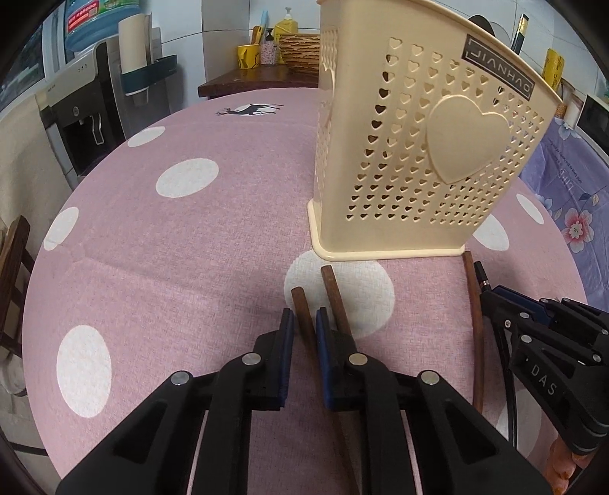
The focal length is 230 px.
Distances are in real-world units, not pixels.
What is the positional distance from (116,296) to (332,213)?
160 mm

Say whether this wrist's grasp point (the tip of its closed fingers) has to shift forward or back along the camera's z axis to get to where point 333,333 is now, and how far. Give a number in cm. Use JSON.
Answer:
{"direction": "back", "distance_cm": 3.5}

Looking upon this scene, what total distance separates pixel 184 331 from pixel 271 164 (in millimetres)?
175

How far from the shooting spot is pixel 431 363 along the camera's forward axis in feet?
0.378

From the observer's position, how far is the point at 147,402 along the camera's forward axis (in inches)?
1.93

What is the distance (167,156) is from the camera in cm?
23.4

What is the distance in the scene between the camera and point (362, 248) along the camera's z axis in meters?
0.152

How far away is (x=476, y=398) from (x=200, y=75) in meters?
0.886

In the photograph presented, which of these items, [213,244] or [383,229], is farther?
[213,244]

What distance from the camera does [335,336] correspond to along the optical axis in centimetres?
9.3

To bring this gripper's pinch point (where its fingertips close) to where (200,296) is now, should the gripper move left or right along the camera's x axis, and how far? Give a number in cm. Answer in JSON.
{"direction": "left", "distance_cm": 6.5}

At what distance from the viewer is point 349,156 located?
0.094 metres

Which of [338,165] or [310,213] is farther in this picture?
[310,213]

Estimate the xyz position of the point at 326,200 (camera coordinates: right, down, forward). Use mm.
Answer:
(12, -29, 122)

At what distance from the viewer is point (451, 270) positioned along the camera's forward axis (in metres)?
0.157

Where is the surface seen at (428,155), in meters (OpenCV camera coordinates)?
(0.058, -0.047, 0.092)

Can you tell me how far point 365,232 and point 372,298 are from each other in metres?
0.041

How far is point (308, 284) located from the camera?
5.67 inches

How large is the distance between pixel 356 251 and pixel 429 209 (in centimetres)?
5.6

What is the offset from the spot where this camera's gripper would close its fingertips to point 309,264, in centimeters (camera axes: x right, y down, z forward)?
(0.3, -2.9, 2.2)

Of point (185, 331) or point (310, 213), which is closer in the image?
point (185, 331)

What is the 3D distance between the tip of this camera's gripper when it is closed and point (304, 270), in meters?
0.031

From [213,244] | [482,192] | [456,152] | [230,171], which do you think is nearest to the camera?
[456,152]

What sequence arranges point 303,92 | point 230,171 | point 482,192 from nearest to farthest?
point 482,192 → point 230,171 → point 303,92

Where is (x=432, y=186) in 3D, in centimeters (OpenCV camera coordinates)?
(6.9, -3.7, 10.9)

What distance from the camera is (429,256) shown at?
16.2cm

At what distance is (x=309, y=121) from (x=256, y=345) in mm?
311
